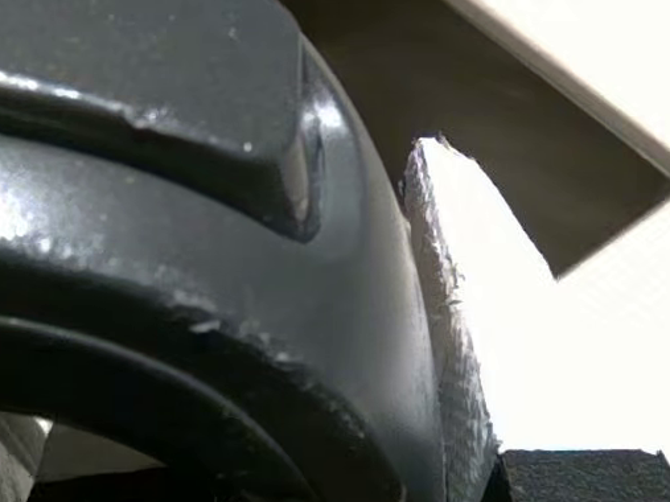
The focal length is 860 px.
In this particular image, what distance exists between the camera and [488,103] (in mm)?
589

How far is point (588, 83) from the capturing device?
1.739 feet

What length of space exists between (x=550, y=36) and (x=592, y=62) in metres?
0.032

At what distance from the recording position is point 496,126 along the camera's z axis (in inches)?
23.28

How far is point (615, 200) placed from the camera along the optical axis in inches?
21.18

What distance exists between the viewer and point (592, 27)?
22.04 inches

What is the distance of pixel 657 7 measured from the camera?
1.884 feet

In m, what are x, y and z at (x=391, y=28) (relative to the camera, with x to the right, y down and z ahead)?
(0.039, -0.162, 0.628)

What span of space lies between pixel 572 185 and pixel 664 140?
6.9cm

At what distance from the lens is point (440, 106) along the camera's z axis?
628 mm

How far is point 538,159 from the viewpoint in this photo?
575 mm

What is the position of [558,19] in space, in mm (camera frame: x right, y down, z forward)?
(141, -149, 564)

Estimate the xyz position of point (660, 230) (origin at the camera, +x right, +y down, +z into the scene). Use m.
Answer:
(0.168, -0.011, 0.469)

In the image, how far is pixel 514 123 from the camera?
577 millimetres
